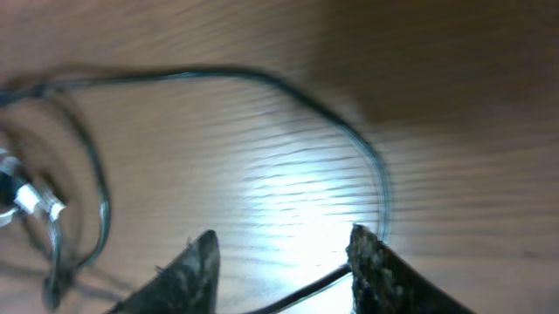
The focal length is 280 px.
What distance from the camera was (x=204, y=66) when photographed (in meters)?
0.138

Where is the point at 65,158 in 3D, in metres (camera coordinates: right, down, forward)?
(-0.133, 0.002, 0.177)

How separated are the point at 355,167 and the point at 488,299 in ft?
0.322

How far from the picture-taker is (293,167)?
0.145 meters

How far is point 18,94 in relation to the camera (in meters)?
0.169

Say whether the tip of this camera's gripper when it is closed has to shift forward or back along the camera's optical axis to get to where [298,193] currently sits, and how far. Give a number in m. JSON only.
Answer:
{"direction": "forward", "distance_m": 0.054}

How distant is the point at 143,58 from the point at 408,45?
0.126 m

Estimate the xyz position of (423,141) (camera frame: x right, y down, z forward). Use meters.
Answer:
(0.066, -0.006, 0.127)

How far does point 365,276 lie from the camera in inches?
3.07

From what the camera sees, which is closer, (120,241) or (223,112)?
(223,112)

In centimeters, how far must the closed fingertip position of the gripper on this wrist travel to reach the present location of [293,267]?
7.7

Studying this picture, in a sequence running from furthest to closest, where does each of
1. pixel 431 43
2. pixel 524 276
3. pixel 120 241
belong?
pixel 120 241
pixel 524 276
pixel 431 43

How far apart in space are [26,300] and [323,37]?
31.0cm

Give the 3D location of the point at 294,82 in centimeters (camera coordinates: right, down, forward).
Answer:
(0.8, -3.4, 13.1)

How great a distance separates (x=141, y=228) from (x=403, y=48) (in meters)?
0.180

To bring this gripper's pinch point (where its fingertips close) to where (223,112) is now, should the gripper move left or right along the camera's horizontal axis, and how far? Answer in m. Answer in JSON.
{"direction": "left", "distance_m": 0.027}

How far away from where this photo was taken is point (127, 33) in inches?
5.58

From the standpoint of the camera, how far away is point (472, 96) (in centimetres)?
11.7

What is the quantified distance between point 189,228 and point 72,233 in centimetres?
9.5

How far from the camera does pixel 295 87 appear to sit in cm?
13.2

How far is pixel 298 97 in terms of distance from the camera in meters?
0.133

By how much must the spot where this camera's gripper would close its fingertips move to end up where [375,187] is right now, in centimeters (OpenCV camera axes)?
(4.8, -1.9, 4.4)

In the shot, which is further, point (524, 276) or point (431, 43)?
point (524, 276)

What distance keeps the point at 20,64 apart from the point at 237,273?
0.580ft

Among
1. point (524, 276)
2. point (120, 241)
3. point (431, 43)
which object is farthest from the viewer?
point (120, 241)

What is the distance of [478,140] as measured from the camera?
0.121 metres

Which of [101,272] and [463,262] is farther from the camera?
[101,272]
